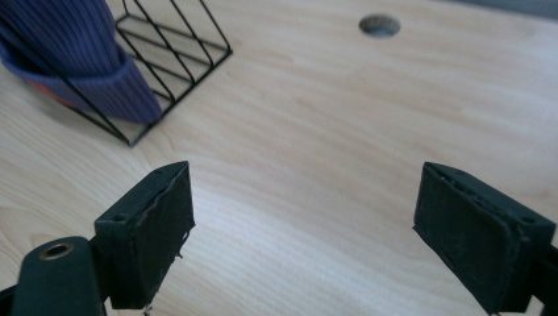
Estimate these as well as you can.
### Tell me which of the hat at (x=71, y=45) and the spot at (x=207, y=107) is more distant from the lens. Reply in plain English.
It's the spot at (x=207, y=107).

### The spot at (x=342, y=53) is further than the spot at (x=78, y=192) by how much (centimeters)? Round it. Reply in plain English.
8 cm more distance.

### For this image, determine the depth of the spot at (x=232, y=290). Answer in centimeters. Round it. Reply in plain English.
It's roughly 20 cm from the lens.

### Of the two, the spot at (x=53, y=154) and the spot at (x=313, y=190), which one is farther back? Reply in plain English.
Farther: the spot at (x=53, y=154)

### What's the range from the camera to the spot at (x=366, y=232) (centimeters)? Round it. Reply in plain English.
Estimated at 21 cm.

